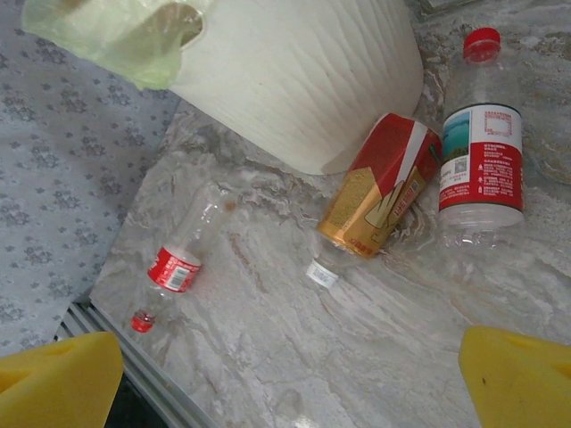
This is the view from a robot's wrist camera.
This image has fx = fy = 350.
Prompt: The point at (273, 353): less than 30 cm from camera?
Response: No.

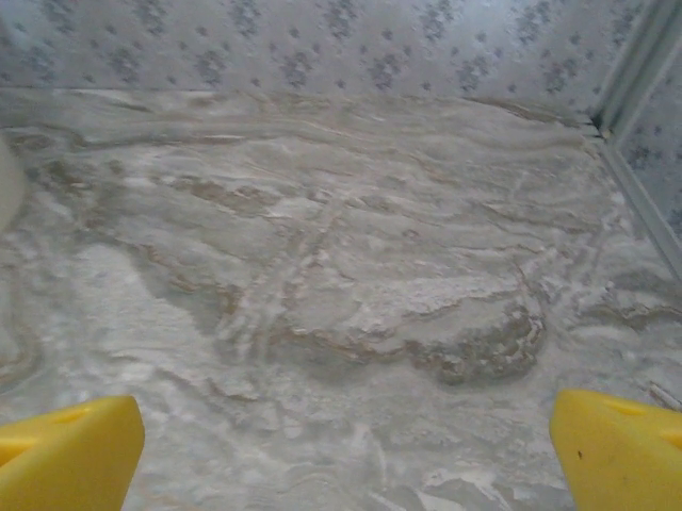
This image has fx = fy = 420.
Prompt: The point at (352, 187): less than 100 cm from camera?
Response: Yes.

